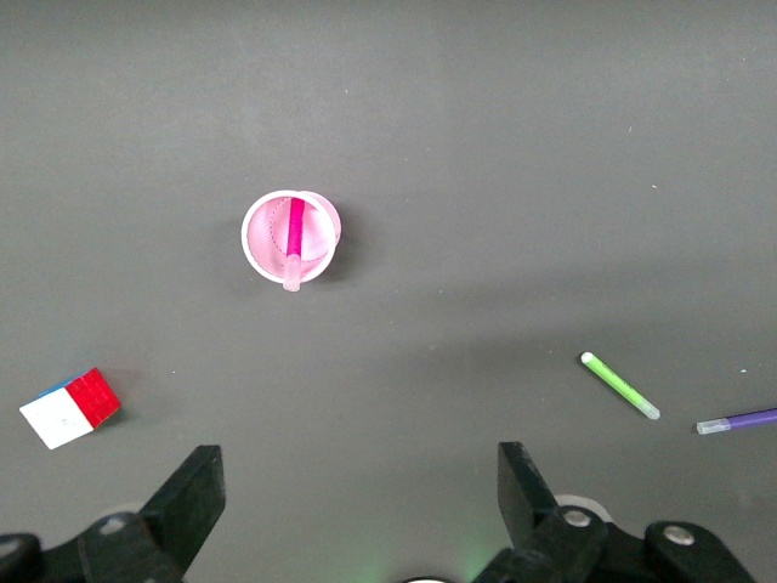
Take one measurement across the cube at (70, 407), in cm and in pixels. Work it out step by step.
Actual span: about 6.5 cm
Edges: (56, 385), (87, 433)
Span in the image = sqrt((87 - 56)^2 + (433 - 385)^2) = 57 px
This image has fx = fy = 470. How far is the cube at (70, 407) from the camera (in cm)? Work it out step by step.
Distance from the camera = focal length * actual span / span in the image = 470 * 6.5 / 57 = 53.6 cm
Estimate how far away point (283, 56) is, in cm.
49.8
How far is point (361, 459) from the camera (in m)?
0.619
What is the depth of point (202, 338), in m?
0.574
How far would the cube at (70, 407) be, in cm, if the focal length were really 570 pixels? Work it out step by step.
Distance from the camera = focal length * actual span / span in the image = 570 * 6.5 / 57 = 65.0 cm
